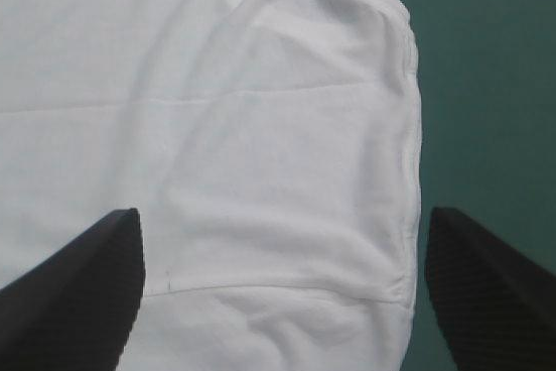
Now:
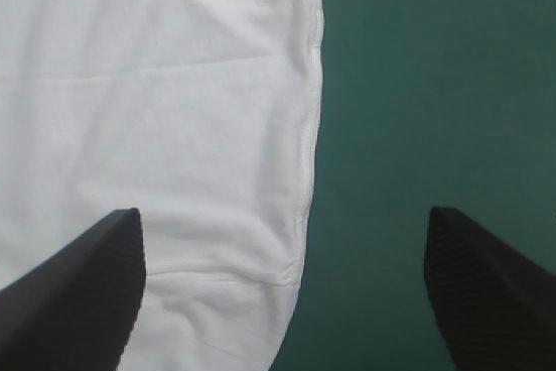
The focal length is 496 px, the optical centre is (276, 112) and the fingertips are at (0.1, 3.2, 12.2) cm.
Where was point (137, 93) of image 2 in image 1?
[233, 112]
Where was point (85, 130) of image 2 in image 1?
[181, 143]
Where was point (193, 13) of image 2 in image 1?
[289, 48]
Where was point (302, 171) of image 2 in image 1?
[406, 183]
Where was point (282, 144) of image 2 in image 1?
[381, 156]
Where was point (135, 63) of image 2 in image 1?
[233, 87]
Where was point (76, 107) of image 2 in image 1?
[175, 123]
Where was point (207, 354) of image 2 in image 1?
out of view
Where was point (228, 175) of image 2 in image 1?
[323, 188]
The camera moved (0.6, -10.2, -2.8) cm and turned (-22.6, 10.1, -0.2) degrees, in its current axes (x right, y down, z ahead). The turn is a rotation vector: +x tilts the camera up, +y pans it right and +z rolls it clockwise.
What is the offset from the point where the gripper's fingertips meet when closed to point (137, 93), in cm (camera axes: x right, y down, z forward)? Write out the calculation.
In image 1: (233, 112)
Lens distortion: small
Without the rotation = (233, 112) rotated by (22.6, -10.1, 0.2) degrees = (134, -99)
Shift in y = -99 − 93 = -192 px
Pixels from centre = -99 − 112 = -211 px
Depth = (focal length × move down − pixels from centre × move ahead) / shift = (496 × (-10.2) − (-211) × (-2.8)) / (-192) = (-5059.2 − 590.8) / (-192) = -5650 / (-192) = 29.4 cm
Right of the camera = (x − centre x) × depth / focal length = (137 − 276) × 29.4 / 496 = -8.2 cm
Down from the camera = (y − centre y) × depth / focal length = (93 − 112) × 29.4 / 496 = -1.1 cm
From the fingertips = (right, down, depth) − fingertips = (-8.2, -1.1, 29.4) − (0.1, 3.2, 12.2) = (-8.3, -4.3, 17.2) cm
Between the fingers? no
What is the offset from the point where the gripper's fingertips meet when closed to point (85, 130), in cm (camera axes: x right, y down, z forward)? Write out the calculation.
In image 1: (181, 143)
Lens distortion: small
Without the rotation = (181, 143) rotated by (22.6, -10.1, 0.2) degrees = (77, -64)
Shift in y = -64 − 130 = -194 px
Pixels from centre = -64 − 112 = -176 px
Depth = (focal length × move down − pixels from centre × move ahead) / shift = (496 × (-10.2) − (-176) × (-2.8)) / (-194) = (-5059.2 − 492.8) / (-194) = -5552 / (-194) = 28.6 cm
Right of the camera = (x − centre x) × depth / focal length = (85 − 276) × 28.6 / 496 = -11.0 cm
Down from the camera = (y − centre y) × depth / focal length = (130 − 112) × 28.6 / 496 = 1.0 cm
From the fingertips = (right, down, depth) − fingertips = (-11.0, 1.0, 28.6) − (0.1, 3.2, 12.2) = (-11.1, -2.2, 16.4) cm
Between the fingers? no
